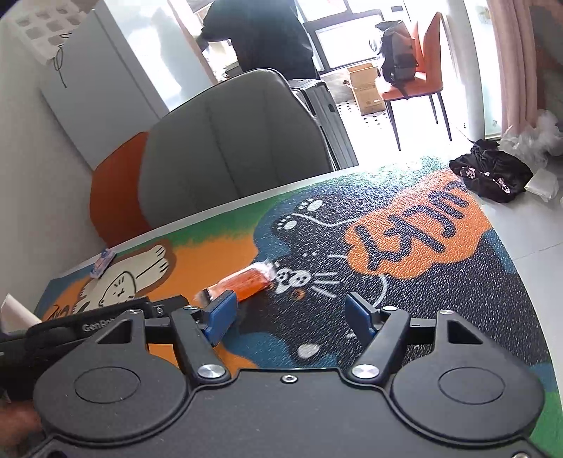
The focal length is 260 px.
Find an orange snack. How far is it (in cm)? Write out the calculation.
Location: (246, 282)
Opposite edges: (229, 274), (242, 300)
Apparent span = √((242 − 229)² + (300 − 274)²) = 29 px
Actual span ≈ 2.8 cm
Distance = focal length × actual span ÷ apparent span = 260 × 2.8 ÷ 29 = 25.1 cm
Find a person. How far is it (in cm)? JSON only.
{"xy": [260, 35], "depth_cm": 114.3}
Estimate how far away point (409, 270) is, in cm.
20.6
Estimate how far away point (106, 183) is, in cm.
81.7
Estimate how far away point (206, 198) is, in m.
0.61
